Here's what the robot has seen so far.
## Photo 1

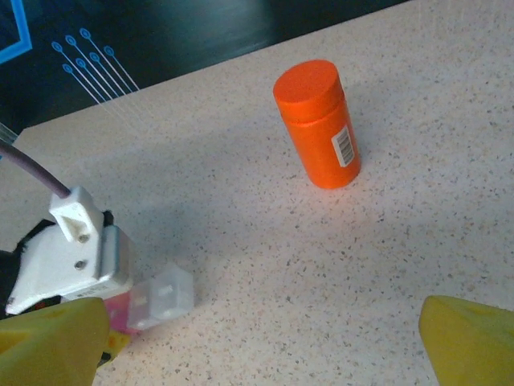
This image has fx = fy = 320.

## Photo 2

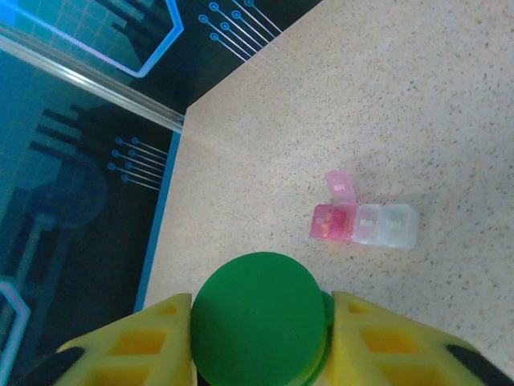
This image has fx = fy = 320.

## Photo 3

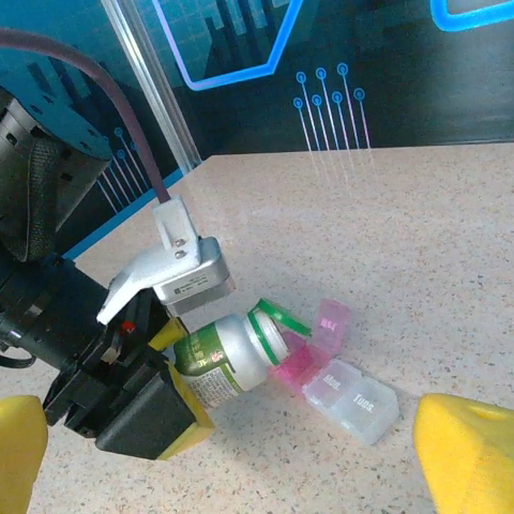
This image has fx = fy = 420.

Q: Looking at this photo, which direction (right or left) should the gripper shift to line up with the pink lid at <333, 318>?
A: right
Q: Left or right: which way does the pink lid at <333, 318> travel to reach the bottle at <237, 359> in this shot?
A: left
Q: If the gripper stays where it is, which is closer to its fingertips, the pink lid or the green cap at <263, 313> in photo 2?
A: the green cap
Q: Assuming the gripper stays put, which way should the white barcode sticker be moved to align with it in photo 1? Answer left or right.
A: left
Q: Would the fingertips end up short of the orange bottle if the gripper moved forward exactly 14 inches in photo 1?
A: no
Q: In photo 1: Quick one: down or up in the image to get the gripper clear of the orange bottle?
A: down
